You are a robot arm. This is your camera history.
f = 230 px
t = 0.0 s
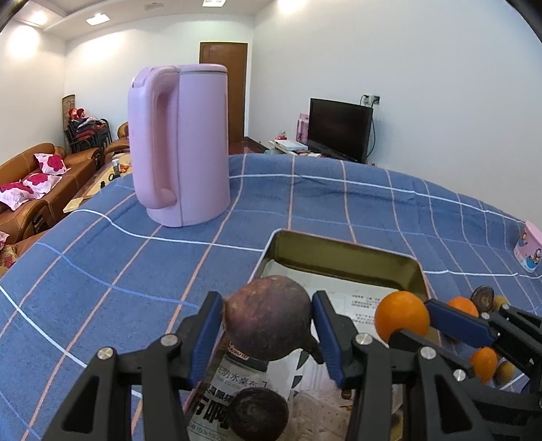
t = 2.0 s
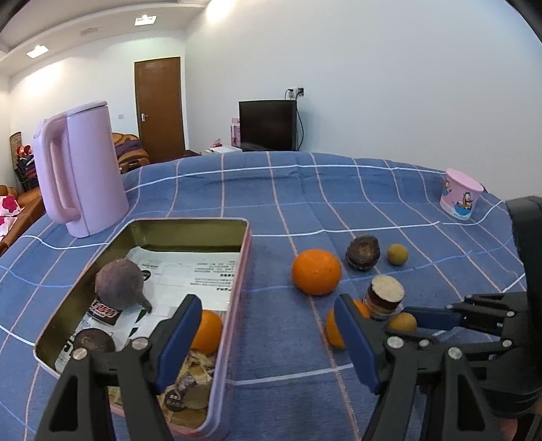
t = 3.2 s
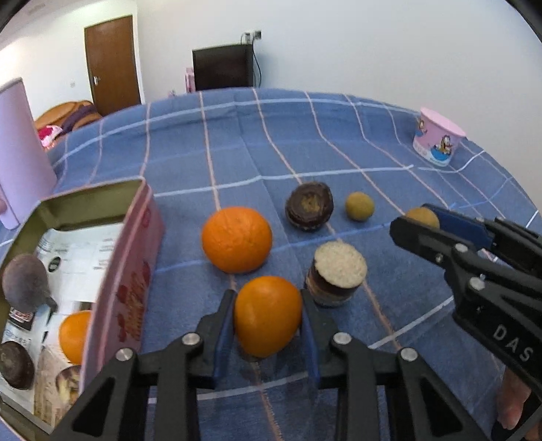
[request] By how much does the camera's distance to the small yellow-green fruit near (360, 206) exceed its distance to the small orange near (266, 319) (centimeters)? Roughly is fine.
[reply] roughly 9 cm
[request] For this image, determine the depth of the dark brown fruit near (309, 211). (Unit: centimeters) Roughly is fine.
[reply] roughly 17 cm
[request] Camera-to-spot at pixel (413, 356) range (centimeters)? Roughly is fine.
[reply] roughly 6 cm
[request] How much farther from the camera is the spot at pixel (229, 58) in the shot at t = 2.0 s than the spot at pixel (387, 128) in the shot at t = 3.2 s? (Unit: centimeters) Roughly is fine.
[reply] 177 cm
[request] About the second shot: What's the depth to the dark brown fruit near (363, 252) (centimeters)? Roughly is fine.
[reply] roughly 23 cm
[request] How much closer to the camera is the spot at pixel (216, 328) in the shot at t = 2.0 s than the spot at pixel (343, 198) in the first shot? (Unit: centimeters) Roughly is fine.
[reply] 22 cm
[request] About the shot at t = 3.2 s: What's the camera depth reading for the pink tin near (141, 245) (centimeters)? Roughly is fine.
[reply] roughly 13 cm
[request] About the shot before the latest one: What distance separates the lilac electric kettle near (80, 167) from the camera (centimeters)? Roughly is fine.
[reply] roughly 24 cm
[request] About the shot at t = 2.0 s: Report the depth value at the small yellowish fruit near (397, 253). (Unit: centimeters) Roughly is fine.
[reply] roughly 23 cm
